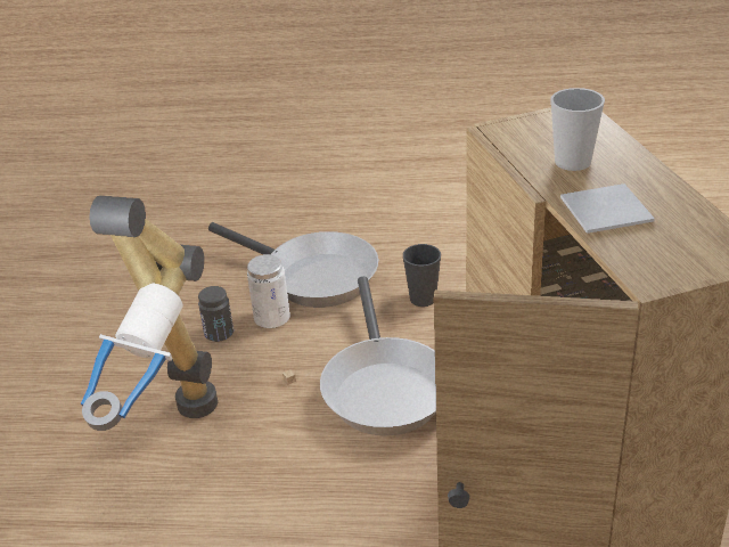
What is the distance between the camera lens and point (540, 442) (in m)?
1.218

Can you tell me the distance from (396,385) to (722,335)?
808 mm

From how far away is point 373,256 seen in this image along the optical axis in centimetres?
216.1

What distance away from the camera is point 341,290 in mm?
2124

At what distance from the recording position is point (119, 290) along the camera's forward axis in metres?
2.176

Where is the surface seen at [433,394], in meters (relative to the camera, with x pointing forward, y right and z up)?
(1.849, 0.126, -0.222)

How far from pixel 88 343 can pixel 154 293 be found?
530mm

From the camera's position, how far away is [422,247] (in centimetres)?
205.8

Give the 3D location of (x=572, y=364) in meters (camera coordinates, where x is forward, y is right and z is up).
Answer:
(1.138, 0.232, -0.101)

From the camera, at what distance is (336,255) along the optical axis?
222.8 centimetres

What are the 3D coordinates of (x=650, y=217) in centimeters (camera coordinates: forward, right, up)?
(121.1, 34.0, 6.7)

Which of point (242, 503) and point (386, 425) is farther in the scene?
point (386, 425)

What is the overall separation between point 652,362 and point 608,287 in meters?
0.278

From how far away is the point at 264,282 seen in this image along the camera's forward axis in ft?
6.448

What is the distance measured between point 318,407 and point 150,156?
109.5cm

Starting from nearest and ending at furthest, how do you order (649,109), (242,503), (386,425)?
(242,503)
(386,425)
(649,109)

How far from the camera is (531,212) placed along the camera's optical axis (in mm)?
1277

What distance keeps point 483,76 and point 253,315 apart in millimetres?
1233

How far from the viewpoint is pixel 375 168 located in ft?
8.326

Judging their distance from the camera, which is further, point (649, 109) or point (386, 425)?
point (649, 109)

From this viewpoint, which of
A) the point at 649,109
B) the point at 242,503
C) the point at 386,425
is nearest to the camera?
the point at 242,503

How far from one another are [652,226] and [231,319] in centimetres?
102.0
